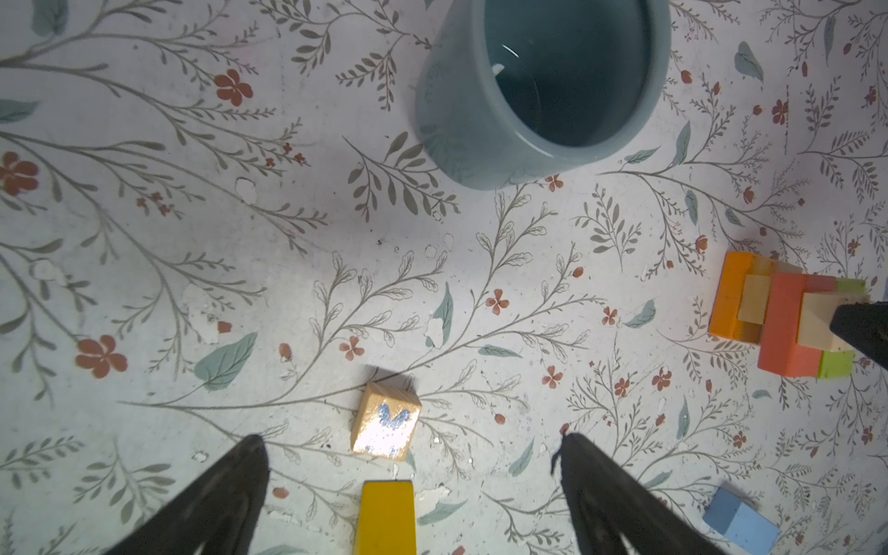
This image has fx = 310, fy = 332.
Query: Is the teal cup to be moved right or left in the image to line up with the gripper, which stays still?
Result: left
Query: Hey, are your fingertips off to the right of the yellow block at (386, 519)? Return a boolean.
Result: true
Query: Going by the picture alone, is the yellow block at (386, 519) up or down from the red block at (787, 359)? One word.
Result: down
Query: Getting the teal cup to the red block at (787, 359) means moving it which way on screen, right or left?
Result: right
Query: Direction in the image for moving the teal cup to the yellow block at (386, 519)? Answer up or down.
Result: down
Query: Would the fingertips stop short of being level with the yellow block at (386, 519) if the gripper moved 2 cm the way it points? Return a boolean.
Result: true
